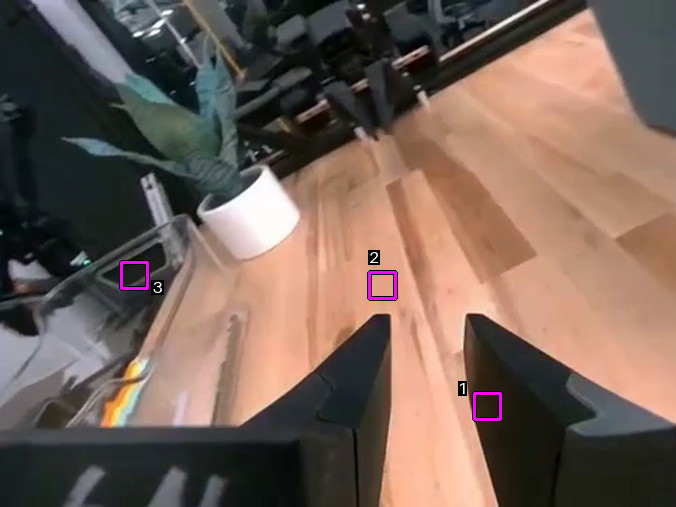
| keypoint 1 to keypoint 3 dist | 47.9 cm |
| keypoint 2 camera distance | 37.4 cm |
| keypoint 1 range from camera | 8.4 cm |
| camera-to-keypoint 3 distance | 50.0 cm |
